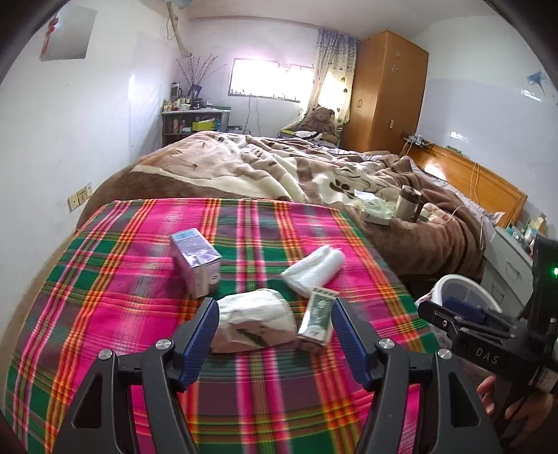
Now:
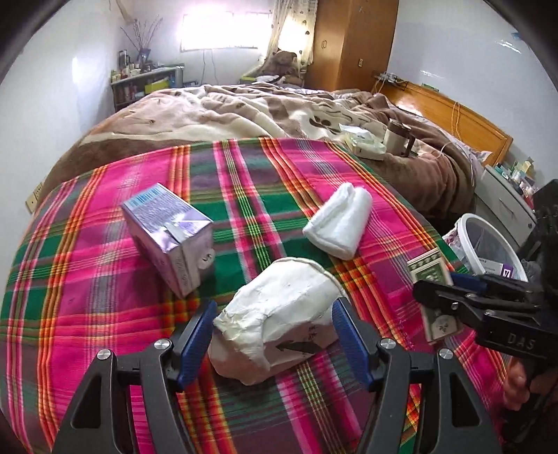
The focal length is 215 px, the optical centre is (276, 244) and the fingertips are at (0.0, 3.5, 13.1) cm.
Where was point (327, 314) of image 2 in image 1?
[274, 322]
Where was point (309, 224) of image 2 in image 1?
[286, 270]
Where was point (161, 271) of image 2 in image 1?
[186, 281]
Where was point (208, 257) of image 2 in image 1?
[215, 277]
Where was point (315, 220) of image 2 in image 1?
[291, 268]
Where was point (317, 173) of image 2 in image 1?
[311, 235]
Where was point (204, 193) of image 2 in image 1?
[224, 239]
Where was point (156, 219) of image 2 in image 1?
[190, 249]
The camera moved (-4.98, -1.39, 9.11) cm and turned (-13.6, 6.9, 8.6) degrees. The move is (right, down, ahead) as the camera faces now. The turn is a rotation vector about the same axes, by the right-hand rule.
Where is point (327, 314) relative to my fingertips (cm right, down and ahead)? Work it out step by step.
In image 1: (274, 322)
Lens distortion: small
Without the rotation = (274, 322) rotated by (13.6, -6.9, -8.6) degrees = (256, 270)
Parallax in x = 256 − 327 = -71 px
Pixels from centre = 256 − 276 = -20 px
Depth = (focal length × move right − pixels from centre × move ahead) ÷ parallax = (215 × (-4.98) − (-20) × 9.11) ÷ (-71) = (-1070.7 − (-182.2)) ÷ (-71) = -888.5 ÷ (-71) = 12.5 cm
Right of the camera ≈ 3.1 cm
Down from the camera ≈ 4.3 cm
Offset = (right, down, depth) − fingertips = (3.1, 4.3, 12.5) − (0.0, 3.5, 13.1) = (3.1, 0.8, -0.6) cm
Would closing now pinch that exact spot? maybe
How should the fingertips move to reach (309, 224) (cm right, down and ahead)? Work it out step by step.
In image 1: (286, 270)
Lens distortion: small
Without the rotation = (286, 270) rotated by (13.6, -6.9, -8.6) degrees = (260, 219)
Parallax in x = 260 − 309 = -49 px
Pixels from centre = 260 − 276 = -16 px
Depth = (focal length × move right − pixels from centre × move ahead) ÷ parallax = (215 × (-4.98) − (-16) × 9.11) ÷ (-49) = (-1070.7 − (-145.76)) ÷ (-49) = -924.94 ÷ (-49) = 18.9 cm
Right of the camera = (x − centre x) × depth ÷ focal length = (309 − 276) × 18.9 ÷ 215 = 2.9 cm
Down from the camera = (y − centre y) × depth ÷ focal length = (224 − 244) × 18.9 ÷ 215 = -1.8 cm
Offset = (right, down, depth) − fingertips = (2.9, -1.8, 18.9) − (0.0, 3.5, 13.1) = (2.9, -5.3, 5.8) cm
Would closing now pinch that exact spot? no
